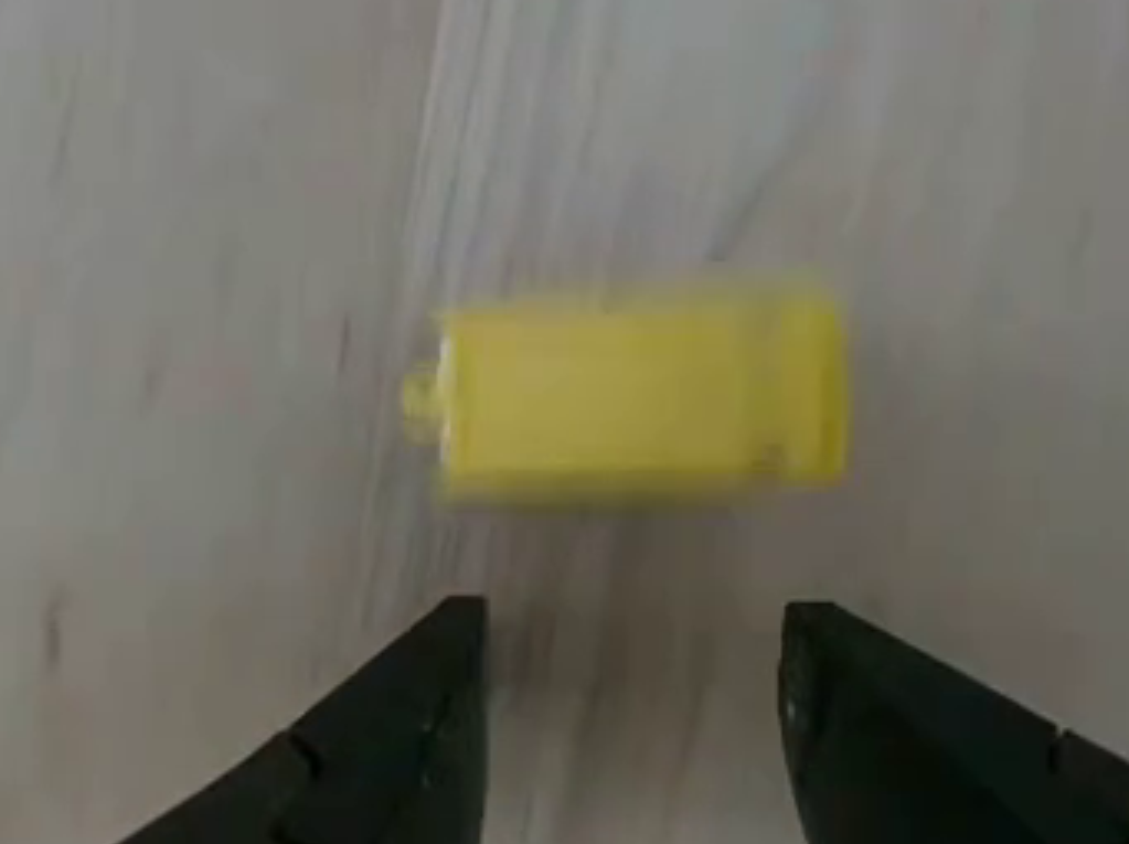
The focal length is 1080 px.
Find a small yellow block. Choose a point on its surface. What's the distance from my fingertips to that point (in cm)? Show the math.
Where the fingertips would meet: at (624, 632), depth ≈ 11.0 cm
Small yellow block: at (637, 392), depth ≈ 9.1 cm
Forward = object depth - fingertip depth = 9.1 - 11.0 = -1.9 cm
Right of the fingertips ≈ -0.1 cm
Down from the fingertips ≈ -2.4 cm
Straight-line distance = sqrt(forward^2 + right^2 + down^2) = sqrt((-1.9)^2 + (-0.1)^2 + (-2.4)^2) = 3.1 cm
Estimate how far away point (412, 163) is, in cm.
10.5
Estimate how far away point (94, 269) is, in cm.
10.7
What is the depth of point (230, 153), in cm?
10.6
